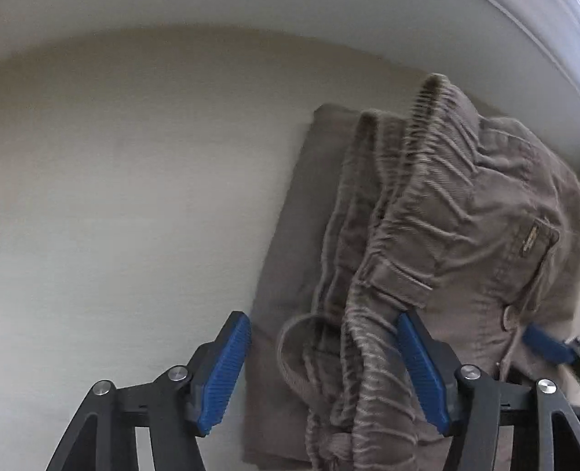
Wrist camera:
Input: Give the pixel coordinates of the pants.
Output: (431, 246)
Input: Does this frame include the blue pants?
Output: no
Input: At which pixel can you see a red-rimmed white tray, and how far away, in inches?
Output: I can't spot any red-rimmed white tray.
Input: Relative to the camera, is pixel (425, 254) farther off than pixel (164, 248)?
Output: no
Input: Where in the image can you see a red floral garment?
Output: I can't see the red floral garment here.
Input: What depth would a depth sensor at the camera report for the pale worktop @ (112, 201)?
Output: Roughly 6.9 inches.
